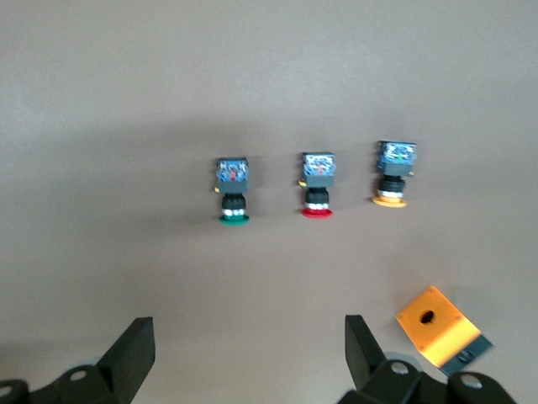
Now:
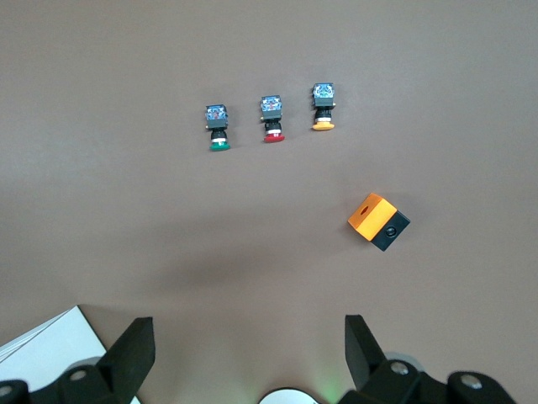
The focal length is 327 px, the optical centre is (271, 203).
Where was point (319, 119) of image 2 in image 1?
[385, 194]
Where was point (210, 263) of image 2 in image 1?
[206, 362]
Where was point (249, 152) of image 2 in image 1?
[274, 225]
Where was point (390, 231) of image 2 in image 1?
[465, 356]
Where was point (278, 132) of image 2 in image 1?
[325, 207]
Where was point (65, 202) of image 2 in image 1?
out of view
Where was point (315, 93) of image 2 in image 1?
[387, 154]
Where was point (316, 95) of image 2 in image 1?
[388, 159]
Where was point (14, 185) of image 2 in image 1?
out of view
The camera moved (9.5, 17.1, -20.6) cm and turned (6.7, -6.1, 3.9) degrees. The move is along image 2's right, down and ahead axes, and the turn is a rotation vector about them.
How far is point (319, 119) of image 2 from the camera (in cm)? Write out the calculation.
Same point in image 1: (385, 194)
Lens distortion: small
Without the rotation = (385, 194) rotated by (-6.7, 6.1, -3.9) degrees = (426, 223)
Parallax in x = 426 − 319 = 107 px
Pixels from centre = 426 − 271 = 155 px
Depth = (focal length × move right − pixels from centre × move ahead) ÷ parallax = (327 × 9.5 − 155 × (-20.6)) ÷ 107 = (3106.5 − (-3193)) ÷ 107 = 6299.5 ÷ 107 = 58.9 cm
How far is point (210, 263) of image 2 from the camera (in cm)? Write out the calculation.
Same point in image 1: (206, 362)
Lens distortion: small
Without the rotation = (206, 362) rotated by (-6.7, 6.1, -3.9) degrees = (251, 413)
Parallax in y = 413 − 263 = 150 px
Pixels from centre = 413 − 203 = 210 px
Depth = (focal length × move down − pixels from centre × move ahead) ÷ parallax = (327 × 17.1 − 210 × (-20.6)) ÷ 150 = (5591.7 − (-4326)) ÷ 150 = 9917.7 ÷ 150 = 66.1 cm
